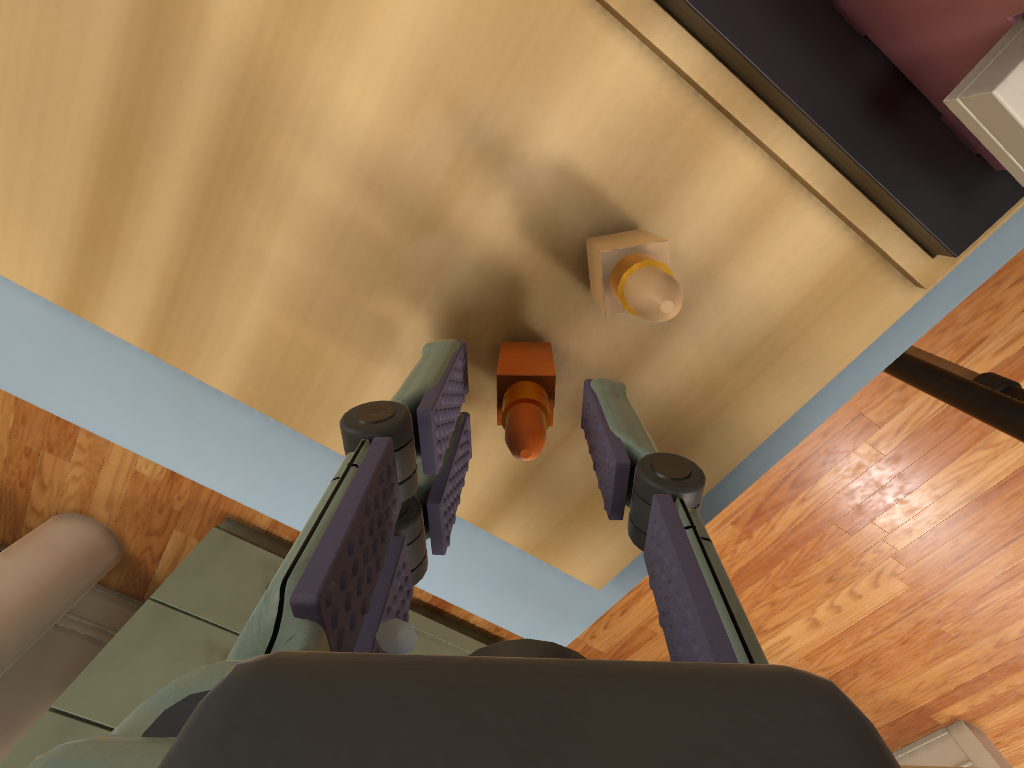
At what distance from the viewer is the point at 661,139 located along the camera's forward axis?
0.14 m

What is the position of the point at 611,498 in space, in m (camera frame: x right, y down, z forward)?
(0.024, 0.028, 0.105)

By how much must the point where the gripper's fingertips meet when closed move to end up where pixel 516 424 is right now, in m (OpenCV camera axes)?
(-0.003, -0.002, -0.007)

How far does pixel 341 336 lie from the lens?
17.8cm

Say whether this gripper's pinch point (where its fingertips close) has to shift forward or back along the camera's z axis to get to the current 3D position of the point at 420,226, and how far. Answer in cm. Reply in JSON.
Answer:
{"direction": "forward", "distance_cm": 2.7}

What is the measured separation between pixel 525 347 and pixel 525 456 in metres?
0.06

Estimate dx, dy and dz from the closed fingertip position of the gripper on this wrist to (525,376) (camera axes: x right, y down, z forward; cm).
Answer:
(0.0, -1.6, 1.4)

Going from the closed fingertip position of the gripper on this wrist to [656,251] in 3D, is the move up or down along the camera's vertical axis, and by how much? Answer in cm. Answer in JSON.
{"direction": "up", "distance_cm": 5.3}

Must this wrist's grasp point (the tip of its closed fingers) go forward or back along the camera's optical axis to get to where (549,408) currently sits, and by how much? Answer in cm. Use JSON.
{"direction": "forward", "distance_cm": 1.9}

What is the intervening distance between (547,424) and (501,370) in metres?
0.03

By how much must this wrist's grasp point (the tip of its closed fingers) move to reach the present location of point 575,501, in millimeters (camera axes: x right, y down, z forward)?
(27, 43, 78)

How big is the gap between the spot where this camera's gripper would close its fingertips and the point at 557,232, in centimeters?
7.5

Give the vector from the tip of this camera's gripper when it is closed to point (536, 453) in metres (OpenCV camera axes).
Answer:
(0.003, 0.006, -0.009)

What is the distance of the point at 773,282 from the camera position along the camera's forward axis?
164mm

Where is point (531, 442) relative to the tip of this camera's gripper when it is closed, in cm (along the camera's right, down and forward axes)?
(0.1, 0.3, -1.1)

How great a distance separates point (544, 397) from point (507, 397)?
1.2cm

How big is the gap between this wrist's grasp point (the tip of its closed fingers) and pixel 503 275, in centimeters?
6.5

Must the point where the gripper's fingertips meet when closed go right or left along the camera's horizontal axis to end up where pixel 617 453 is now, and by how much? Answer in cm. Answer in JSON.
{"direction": "right", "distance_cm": 2.1}

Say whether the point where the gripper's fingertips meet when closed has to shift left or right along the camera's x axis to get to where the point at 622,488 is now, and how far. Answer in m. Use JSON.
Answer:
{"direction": "right", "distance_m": 0.022}

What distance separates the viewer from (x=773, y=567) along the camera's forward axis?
4.557 ft
